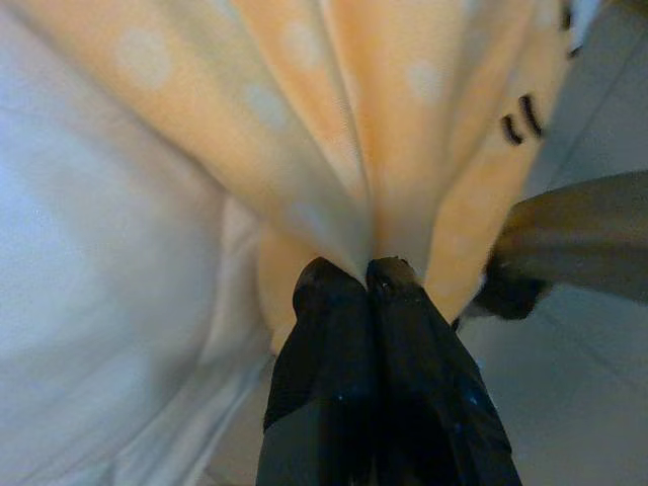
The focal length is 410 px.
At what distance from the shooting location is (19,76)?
0.271 feet

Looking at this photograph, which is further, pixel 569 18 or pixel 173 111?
pixel 569 18

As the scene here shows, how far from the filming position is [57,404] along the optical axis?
107 mm

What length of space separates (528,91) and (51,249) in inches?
6.75

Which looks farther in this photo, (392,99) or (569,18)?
(569,18)

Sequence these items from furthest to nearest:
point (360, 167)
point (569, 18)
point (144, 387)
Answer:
point (569, 18), point (144, 387), point (360, 167)

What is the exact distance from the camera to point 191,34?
0.070 m

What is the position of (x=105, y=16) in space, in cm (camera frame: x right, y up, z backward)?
(-3.7, 3.8, -6.8)

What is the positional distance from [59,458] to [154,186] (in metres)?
0.083

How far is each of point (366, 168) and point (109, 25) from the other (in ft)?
0.175

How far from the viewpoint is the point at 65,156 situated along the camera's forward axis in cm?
9.4

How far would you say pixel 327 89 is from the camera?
3.29 inches

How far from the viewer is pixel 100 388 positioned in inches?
4.42

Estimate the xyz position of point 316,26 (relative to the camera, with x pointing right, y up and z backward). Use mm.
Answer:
(-2, 44, -83)

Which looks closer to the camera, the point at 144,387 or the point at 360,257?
the point at 360,257

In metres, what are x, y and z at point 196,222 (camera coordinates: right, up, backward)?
(-0.034, 0.006, -0.108)

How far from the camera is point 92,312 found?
10.3 centimetres

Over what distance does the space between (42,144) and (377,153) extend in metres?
0.075

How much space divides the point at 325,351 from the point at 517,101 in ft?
0.473

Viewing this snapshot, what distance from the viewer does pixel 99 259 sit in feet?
0.333

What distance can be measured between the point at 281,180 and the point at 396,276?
2.9 centimetres

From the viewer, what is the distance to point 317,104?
8.3cm

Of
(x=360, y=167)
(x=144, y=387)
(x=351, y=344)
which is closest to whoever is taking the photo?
(x=351, y=344)
